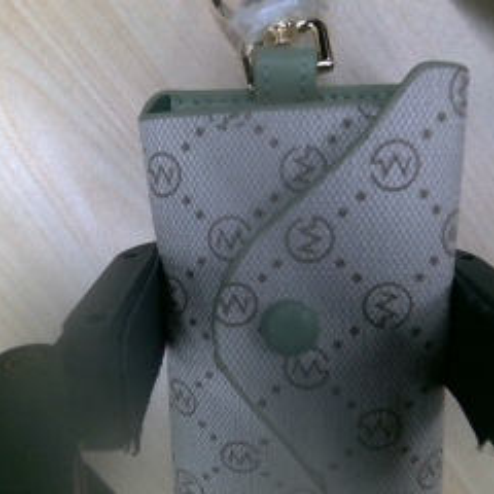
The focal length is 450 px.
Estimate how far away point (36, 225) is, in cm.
13.6
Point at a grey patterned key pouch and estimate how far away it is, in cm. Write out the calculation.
Pixel: (303, 173)
Endpoints: (167, 277), (451, 277)
Span in pixels = 451 - 167 = 284 px
Real span ~ 5.1 cm
Depth = focal length * real span / span in pixels = 450 * 5.1 / 284 = 8.1 cm
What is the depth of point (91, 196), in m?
0.131
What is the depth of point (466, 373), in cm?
7.9
